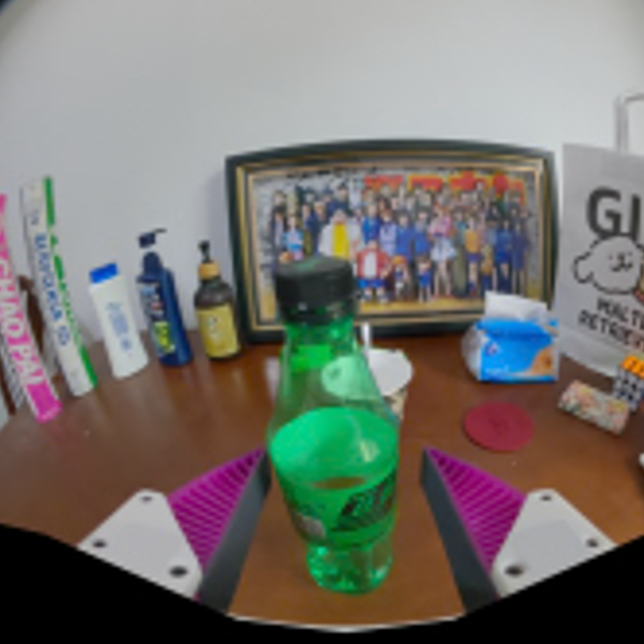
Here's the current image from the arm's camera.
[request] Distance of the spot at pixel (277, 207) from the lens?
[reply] Around 58.6 centimeters.
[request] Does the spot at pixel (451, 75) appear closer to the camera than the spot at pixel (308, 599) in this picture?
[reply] No.
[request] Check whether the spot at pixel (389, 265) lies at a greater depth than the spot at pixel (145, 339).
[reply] No.
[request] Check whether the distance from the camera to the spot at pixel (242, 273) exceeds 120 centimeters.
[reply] No.
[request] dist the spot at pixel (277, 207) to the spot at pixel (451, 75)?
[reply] Around 43.4 centimeters.
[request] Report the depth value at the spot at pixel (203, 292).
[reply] Around 54.4 centimeters.
